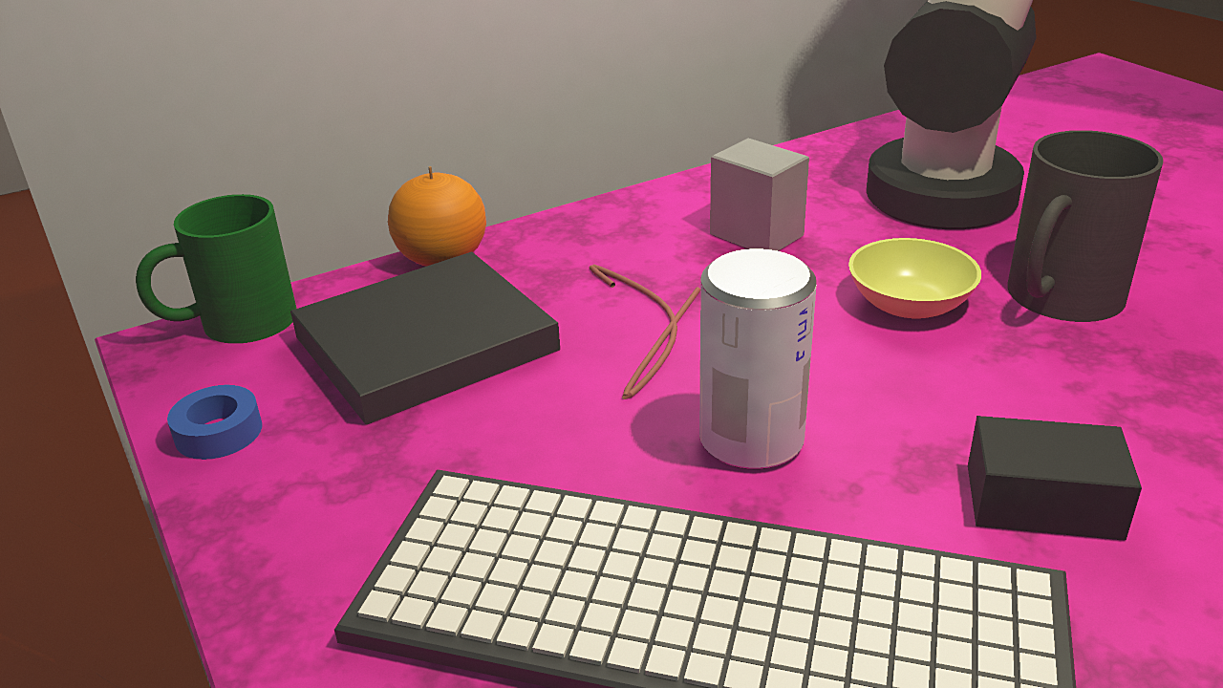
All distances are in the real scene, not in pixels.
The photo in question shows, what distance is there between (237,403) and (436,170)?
0.48 metres

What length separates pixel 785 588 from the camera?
557 mm

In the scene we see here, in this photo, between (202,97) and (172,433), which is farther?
(202,97)

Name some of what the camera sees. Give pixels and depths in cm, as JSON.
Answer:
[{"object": "box", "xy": [1052, 478], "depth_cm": 58.7}, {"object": "bowl", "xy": [913, 276], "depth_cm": 83.8}]

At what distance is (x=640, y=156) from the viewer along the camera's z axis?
49.48 inches

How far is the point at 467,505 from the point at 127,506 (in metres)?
1.32

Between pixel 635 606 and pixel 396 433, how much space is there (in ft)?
0.76

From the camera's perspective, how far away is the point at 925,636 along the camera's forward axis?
0.53 metres

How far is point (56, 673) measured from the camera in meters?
1.45

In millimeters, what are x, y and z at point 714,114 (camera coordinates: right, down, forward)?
(122, -273, 1283)

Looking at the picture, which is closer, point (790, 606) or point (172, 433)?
point (790, 606)

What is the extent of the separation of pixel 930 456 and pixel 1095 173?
29.2 centimetres

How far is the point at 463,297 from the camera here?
31.54 inches

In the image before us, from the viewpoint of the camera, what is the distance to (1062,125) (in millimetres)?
1093

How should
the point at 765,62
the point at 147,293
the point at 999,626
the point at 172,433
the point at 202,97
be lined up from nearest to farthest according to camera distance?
1. the point at 999,626
2. the point at 172,433
3. the point at 147,293
4. the point at 202,97
5. the point at 765,62

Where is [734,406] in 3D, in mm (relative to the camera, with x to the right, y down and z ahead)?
(72, 37, 636)

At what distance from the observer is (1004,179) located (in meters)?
0.91

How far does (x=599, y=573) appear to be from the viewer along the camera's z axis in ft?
1.89
